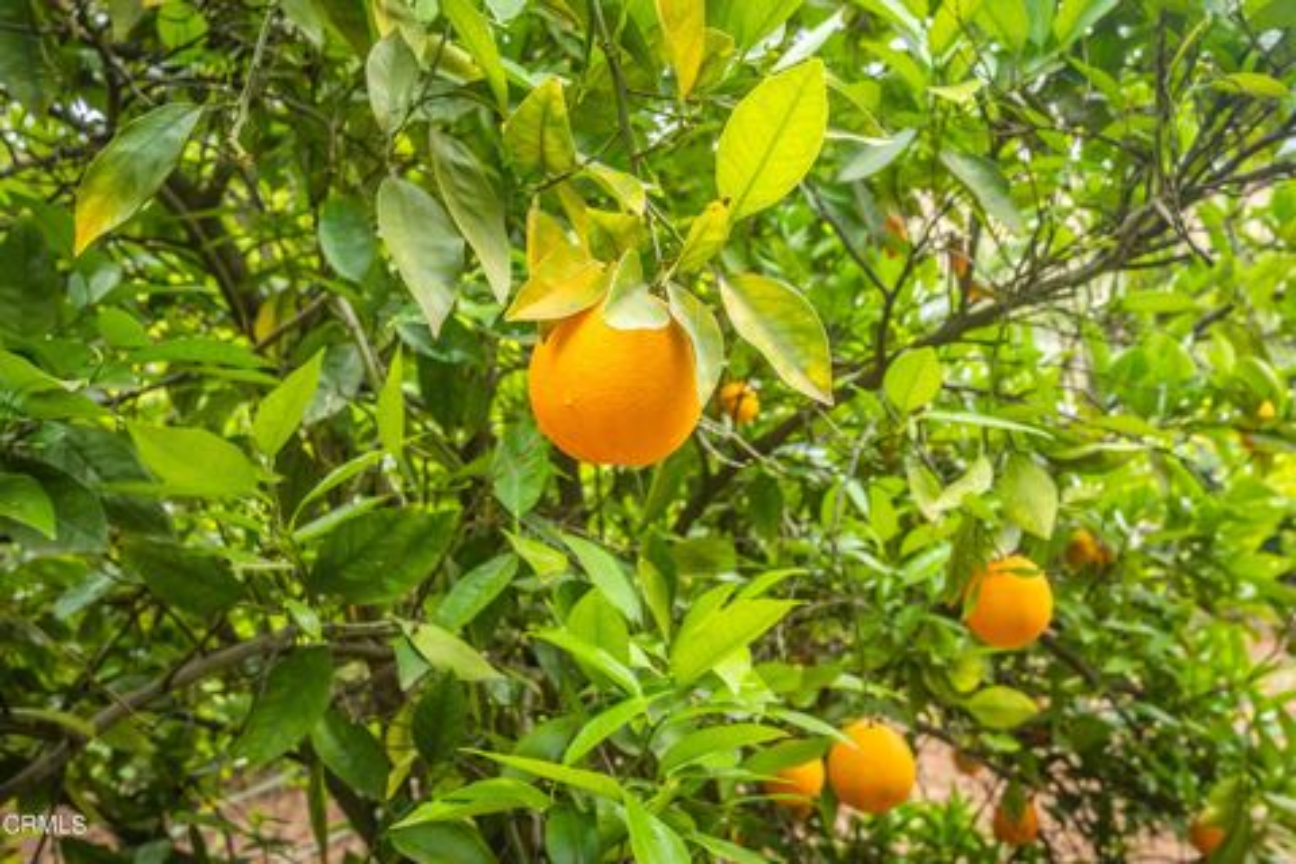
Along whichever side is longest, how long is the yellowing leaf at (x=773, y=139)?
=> 7.1 cm
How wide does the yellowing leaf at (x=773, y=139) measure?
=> 3.9 cm
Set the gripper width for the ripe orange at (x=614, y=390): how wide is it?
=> 7.7 cm
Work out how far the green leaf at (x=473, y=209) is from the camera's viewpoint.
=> 82.0 cm
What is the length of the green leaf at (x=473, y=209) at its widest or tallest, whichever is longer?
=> 8.4 cm
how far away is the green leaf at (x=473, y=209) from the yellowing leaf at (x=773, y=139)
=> 15.1 cm
